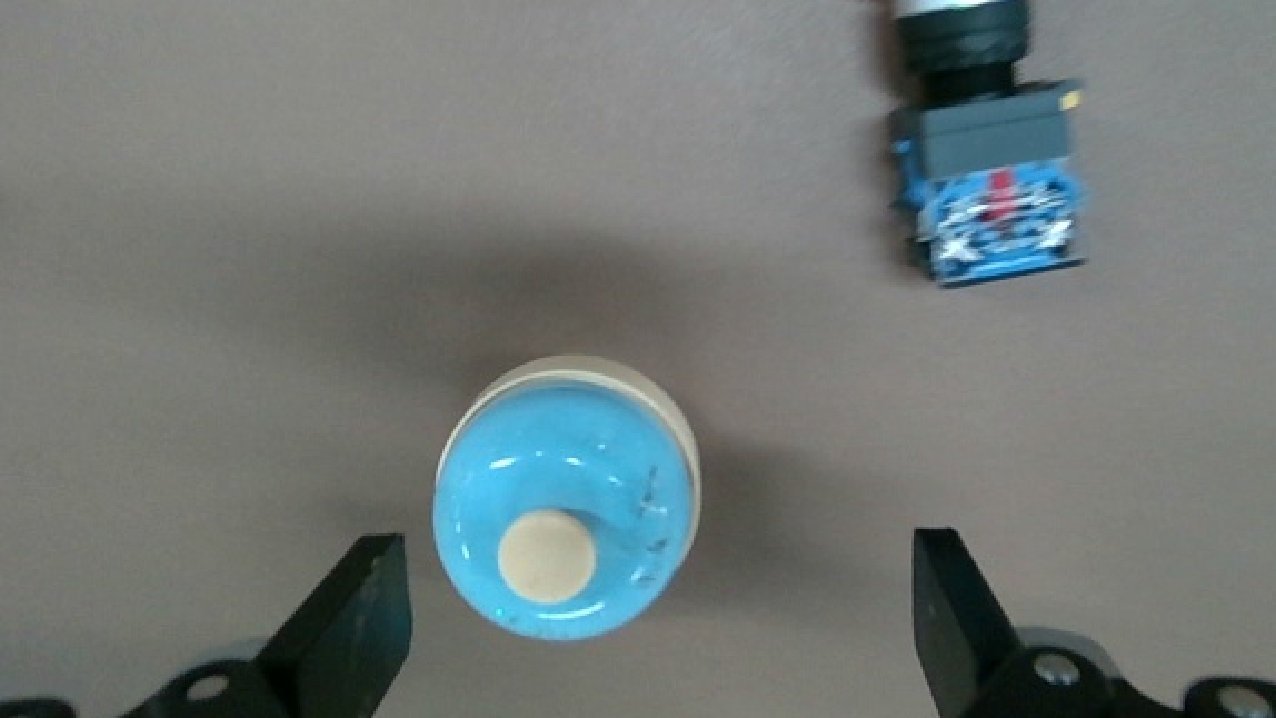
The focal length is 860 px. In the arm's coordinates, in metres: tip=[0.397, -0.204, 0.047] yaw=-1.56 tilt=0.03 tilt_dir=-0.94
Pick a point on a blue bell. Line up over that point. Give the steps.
Blue bell: at (570, 470)
Where the gripper would land: (663, 497)
Gap right in the image ≈ -0.020 m
Gap up in the image ≈ 0.008 m
Image right, in the arm's axes = (cos(yaw), sin(yaw)) = (cos(-1.56), sin(-1.56)) = (0.011, -1.000)
Image up, in the arm's axes = (-sin(yaw), cos(yaw)) = (1.000, 0.011)
Move = gap right × image right + gap up × image up = -0.020 × (0.011, -1.000) + 0.008 × (1.000, 0.011) = (0.008, 0.020) m
New position = tip + move = (0.397, -0.204) + (0.008, 0.020) = (0.405, -0.184) m
Length of the move = √(0.008² + 0.020²) = 0.022 m
Lined up to begin with (within 0.02 m)? 0.022 ≥ 0.02, so no
